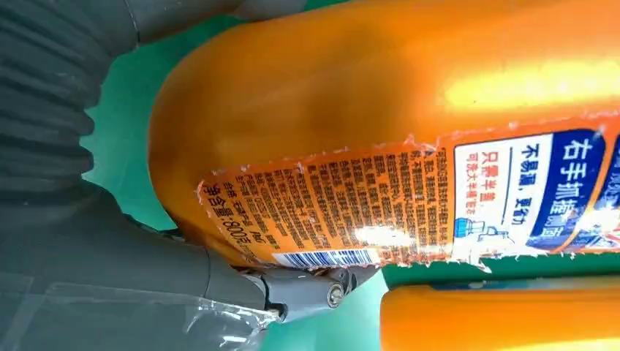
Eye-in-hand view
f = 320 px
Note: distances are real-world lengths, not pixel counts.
I'm wondering how far the spot at pixel x=271, y=159 is from the spot at pixel x=261, y=127.
Around 8 millimetres, point to point.
Locate a held bottle with one point.
x=381, y=147
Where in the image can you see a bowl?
I can't tell, because I don't see any bowl.
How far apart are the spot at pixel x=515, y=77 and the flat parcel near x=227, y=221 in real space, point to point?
No flat parcel in view, so I can't say.
